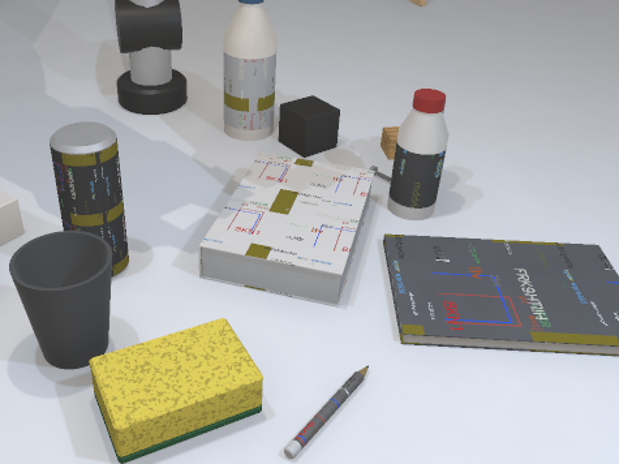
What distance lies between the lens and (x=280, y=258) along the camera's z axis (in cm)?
56.5

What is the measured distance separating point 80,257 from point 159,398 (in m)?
0.137

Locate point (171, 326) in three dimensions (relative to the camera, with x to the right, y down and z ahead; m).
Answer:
(-0.113, 0.077, 0.537)

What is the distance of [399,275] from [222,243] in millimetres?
159

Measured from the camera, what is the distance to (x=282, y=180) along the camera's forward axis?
0.674 metres

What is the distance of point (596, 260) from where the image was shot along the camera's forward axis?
0.638 meters

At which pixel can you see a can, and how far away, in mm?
[91,185], 519 mm

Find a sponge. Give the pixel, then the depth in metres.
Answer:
[175, 389], 0.438 metres

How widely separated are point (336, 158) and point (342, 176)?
0.112 m

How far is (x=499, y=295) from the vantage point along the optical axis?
584mm

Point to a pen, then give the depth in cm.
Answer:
[325, 413], 46.6 cm

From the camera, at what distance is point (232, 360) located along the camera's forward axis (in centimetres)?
46.3

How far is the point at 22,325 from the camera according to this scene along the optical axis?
0.525m

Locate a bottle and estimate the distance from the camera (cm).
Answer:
(418, 158), 65.3 cm

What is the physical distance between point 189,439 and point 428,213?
35.6cm

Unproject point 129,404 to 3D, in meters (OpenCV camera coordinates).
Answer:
(-0.116, 0.111, 0.424)

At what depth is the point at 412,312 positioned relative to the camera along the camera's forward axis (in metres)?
0.557

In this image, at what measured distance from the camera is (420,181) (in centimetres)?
66.8
